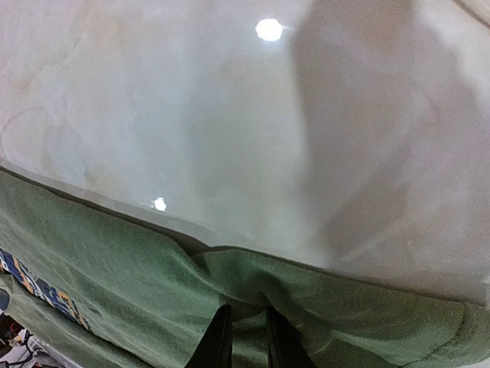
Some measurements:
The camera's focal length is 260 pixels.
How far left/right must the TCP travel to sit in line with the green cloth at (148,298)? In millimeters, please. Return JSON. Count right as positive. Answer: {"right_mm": -45}
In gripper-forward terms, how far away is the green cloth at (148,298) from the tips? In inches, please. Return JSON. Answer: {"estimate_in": 0.5}
